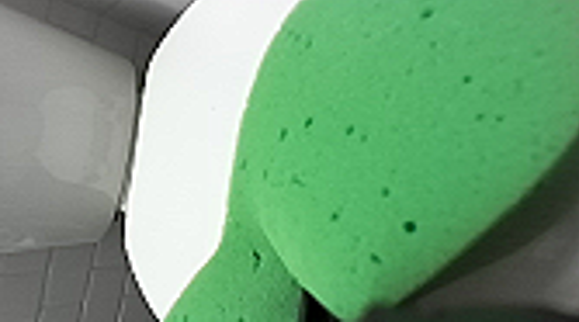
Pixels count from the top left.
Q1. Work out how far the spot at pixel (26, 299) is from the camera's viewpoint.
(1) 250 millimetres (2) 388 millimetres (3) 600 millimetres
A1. 3

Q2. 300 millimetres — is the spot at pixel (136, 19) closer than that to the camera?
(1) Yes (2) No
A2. 2

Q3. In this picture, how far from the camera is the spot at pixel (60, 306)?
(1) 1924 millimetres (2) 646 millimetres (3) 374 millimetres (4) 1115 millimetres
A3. 2

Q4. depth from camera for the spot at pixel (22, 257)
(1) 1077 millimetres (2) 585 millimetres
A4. 2

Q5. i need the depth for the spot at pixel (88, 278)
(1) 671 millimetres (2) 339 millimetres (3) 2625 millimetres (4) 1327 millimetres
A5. 1

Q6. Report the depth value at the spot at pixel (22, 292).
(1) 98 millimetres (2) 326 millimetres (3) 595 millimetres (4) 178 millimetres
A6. 3

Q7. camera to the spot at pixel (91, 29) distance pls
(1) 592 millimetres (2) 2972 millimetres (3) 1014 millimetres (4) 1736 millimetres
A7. 1

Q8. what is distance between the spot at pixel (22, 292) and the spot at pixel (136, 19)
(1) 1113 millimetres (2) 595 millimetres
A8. 2

